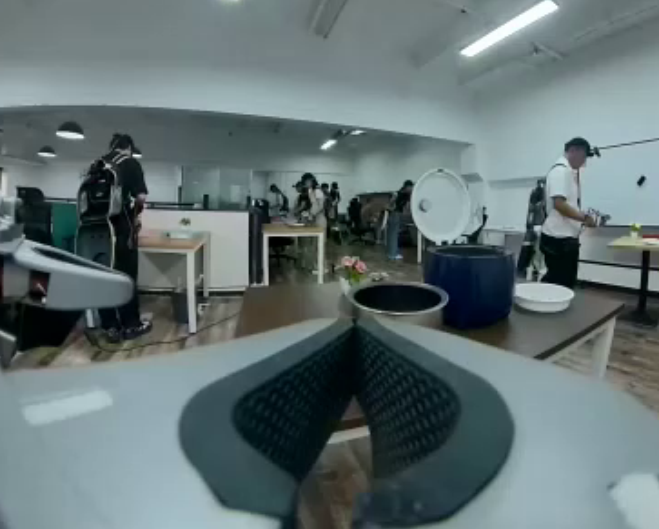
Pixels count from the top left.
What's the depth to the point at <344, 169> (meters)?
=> 5.29 m.
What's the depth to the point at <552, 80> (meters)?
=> 2.32 m.
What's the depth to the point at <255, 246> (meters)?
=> 3.22 m.
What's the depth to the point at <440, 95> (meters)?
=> 3.44 m.
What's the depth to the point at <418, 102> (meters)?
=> 3.38 m.
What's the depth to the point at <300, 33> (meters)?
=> 2.70 m.
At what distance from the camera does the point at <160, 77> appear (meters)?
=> I'd say 2.42 m.
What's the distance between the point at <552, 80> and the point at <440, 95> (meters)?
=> Roughly 1.69 m.
